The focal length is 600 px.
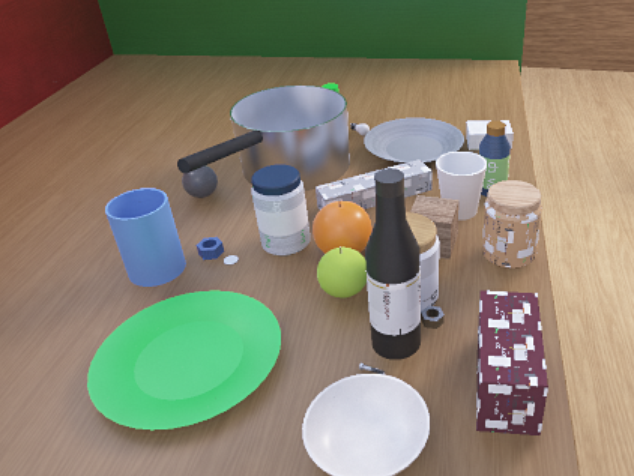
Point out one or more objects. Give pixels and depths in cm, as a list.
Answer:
- mug (146, 236): 82.5 cm
- bottle (495, 155): 91.7 cm
- jar (511, 224): 76.2 cm

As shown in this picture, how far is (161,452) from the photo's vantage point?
2.116 feet

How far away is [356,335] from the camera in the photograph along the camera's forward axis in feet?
2.438

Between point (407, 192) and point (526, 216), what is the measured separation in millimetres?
263

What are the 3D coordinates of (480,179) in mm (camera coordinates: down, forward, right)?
(-87, 874, 244)

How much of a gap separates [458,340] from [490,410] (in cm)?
13.8

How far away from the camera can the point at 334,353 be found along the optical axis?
0.724m

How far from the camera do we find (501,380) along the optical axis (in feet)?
1.847

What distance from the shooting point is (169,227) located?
84.4cm

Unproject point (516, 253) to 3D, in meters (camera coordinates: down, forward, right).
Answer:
(0.021, 0.787, 0.270)

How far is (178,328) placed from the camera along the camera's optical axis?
788 mm

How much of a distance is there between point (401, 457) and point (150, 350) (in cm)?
33.7

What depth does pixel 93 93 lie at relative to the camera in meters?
1.499

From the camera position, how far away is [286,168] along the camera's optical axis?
86.2cm
